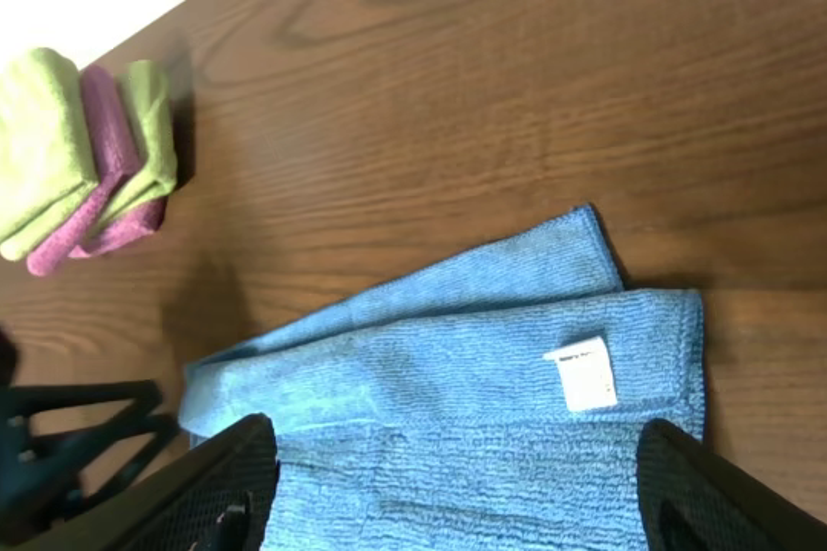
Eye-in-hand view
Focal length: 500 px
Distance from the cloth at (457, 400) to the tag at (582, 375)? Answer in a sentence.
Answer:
The actual distance between the tag and the cloth is close to 6.1 centimeters.
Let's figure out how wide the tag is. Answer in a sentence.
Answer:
The tag is approximately 2.1 centimeters in width.
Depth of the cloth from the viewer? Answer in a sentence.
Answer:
The cloth lies at roughly 23.0 centimeters from the camera.
